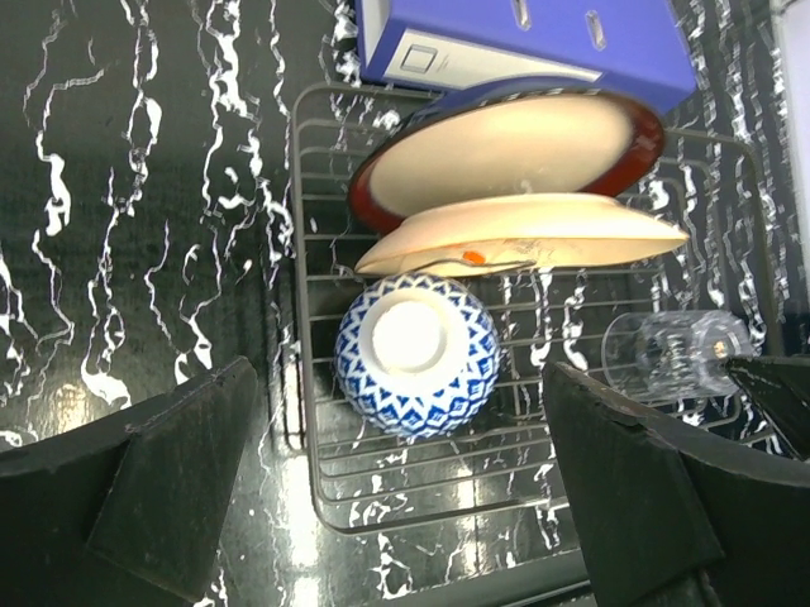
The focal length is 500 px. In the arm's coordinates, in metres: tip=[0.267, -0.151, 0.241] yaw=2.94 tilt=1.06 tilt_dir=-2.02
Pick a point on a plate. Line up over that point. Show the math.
Plate: at (527, 230)
Going straight down, the gripper lands at: (277, 374)
Error right in the image ≈ 0.078 m
Error up in the image ≈ 0.065 m
Image right, in the arm's axes = (cos(yaw), sin(yaw)) = (cos(2.94), sin(2.94)) = (-0.980, 0.200)
Image up, in the arm's axes = (-sin(yaw), cos(yaw)) = (-0.200, -0.980)
Move = error right × image right + error up × image up = 0.078 × (-0.980, 0.200) + 0.065 × (-0.200, -0.980) = (-0.089, -0.048) m
Target = tip + move = (0.267, -0.151) + (-0.089, -0.048) = (0.178, -0.199) m
Distance to move = √((-0.089)² + (-0.048)²) = 0.101 m
Lined up before the move (within 0.02 m)? 0.101 ≥ 0.02, so no
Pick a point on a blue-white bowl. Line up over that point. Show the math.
Blue-white bowl: at (418, 353)
Going straight down, the gripper lands at: (277, 374)
Error right in the image ≈ 0.067 m
Error up in the image ≈ 0.013 m
Image right, in the arm's axes = (cos(yaw), sin(yaw)) = (cos(2.94), sin(2.94)) = (-0.980, 0.200)
Image up, in the arm's axes = (-sin(yaw), cos(yaw)) = (-0.200, -0.980)
Move = error right × image right + error up × image up = 0.067 × (-0.980, 0.200) + 0.013 × (-0.200, -0.980) = (-0.068, 0.001) m
Target = tip + move = (0.267, -0.151) + (-0.068, 0.001) = (0.199, -0.150) m
Distance to move = √((-0.068)² + 0.001²) = 0.068 m
Lined up before the move (within 0.02 m)? 0.068 ≥ 0.02, so no
